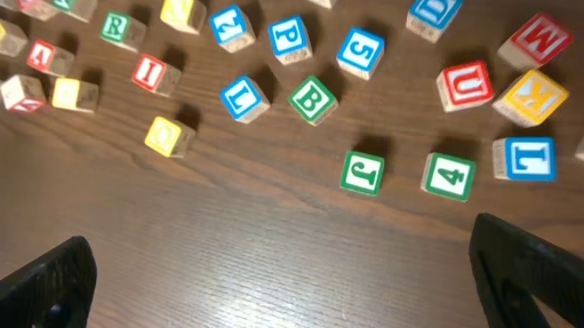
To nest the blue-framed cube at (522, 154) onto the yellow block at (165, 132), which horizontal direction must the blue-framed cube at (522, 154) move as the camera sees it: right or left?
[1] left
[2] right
1

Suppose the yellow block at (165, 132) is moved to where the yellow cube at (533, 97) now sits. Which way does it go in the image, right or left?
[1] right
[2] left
1

